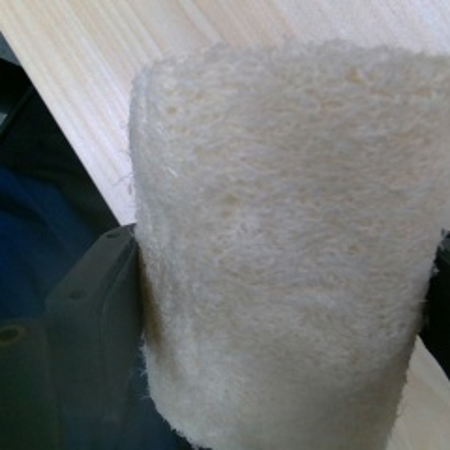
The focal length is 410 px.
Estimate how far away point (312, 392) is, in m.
0.075
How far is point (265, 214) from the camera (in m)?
0.065
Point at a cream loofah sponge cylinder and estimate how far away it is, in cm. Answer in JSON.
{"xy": [291, 137], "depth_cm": 6.0}
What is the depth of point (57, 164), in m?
0.293
